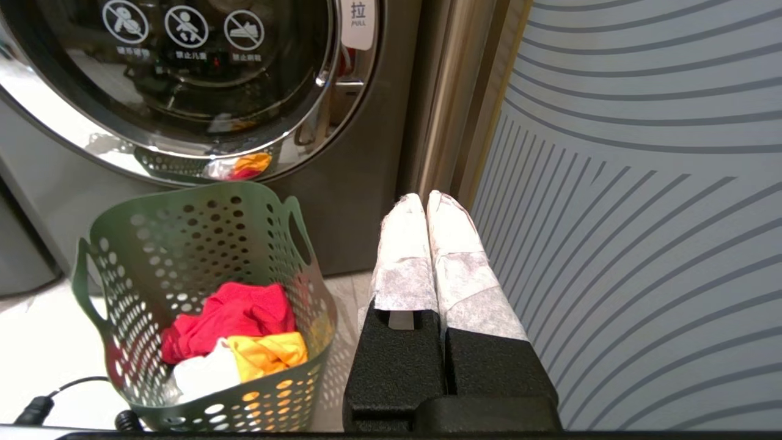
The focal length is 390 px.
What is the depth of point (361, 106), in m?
0.672
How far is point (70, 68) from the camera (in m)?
0.536
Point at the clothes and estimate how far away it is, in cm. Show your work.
Pixel: (234, 342)
Endpoints: (236, 360), (302, 339)
Size in the image = √((302 - 236)² + (360 - 339)²) = 69 px
True size ≈ 11.5 cm
Distance = focal length × true size / size in the image = 390 × 11.5 / 69 = 65.0 cm
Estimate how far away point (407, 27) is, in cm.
61.9
